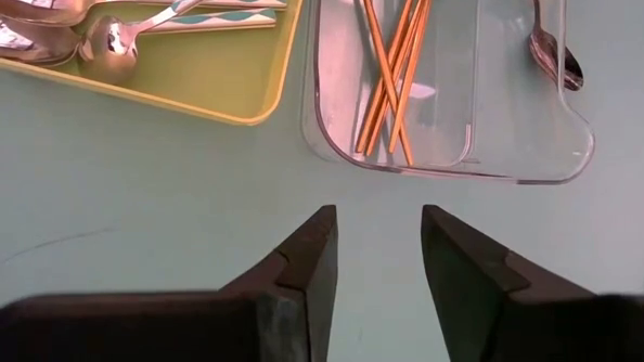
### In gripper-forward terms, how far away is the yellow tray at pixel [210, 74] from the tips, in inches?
6.1 in

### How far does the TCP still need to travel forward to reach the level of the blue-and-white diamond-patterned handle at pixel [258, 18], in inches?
6.7 in

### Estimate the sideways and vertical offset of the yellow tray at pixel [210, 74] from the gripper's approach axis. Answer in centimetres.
left: 10.4 cm, then up: 3.0 cm

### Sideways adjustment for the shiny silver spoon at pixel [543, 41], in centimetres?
right: 18.3 cm

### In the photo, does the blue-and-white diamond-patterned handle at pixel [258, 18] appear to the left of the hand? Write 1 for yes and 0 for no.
1

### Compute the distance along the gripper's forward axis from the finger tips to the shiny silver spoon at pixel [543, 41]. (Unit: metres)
0.263 m

